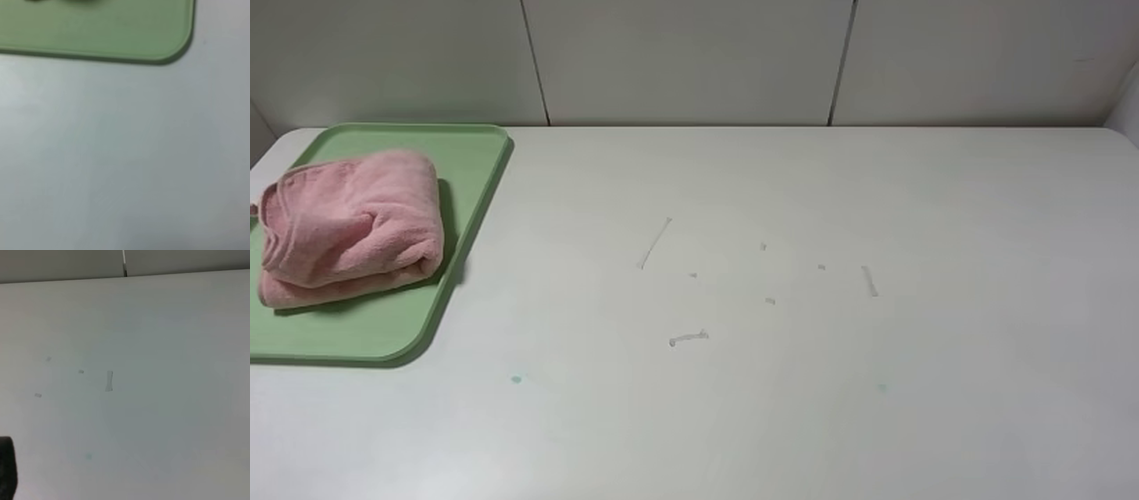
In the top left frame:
To bring the jaws onto the tray at column 62, row 31 vertically in the wrist view, the gripper should travel 2.8 cm up.
Along where the gripper points, the separation between its tips and the tray at column 62, row 31 is 28.6 cm.
Measured against the claw, the tray at column 62, row 31 lies left.
